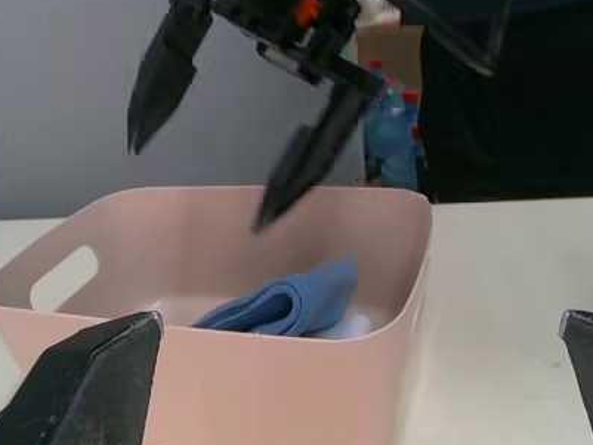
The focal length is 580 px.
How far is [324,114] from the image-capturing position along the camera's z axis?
10.37 inches

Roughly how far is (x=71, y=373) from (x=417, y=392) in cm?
32.3

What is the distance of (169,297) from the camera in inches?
18.38

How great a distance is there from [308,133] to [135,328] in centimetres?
19.1

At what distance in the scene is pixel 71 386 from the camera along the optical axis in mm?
67

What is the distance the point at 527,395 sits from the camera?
1.137ft

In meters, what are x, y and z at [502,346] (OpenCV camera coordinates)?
(0.141, 0.085, 0.391)

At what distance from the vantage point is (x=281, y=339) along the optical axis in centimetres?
24.2

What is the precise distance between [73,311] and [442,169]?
1.941 ft

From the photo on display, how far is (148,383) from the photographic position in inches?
3.76

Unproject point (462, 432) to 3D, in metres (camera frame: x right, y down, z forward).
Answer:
(0.096, 0.122, 0.328)

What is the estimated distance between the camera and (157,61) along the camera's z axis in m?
0.283

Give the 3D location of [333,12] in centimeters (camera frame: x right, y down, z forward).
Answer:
(1.6, -8.6, 24.9)

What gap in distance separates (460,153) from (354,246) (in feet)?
1.589

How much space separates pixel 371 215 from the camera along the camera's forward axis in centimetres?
38.7

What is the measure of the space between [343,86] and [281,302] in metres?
0.127

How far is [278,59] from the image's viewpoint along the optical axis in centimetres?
26.9

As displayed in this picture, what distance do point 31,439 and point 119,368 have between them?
19 mm
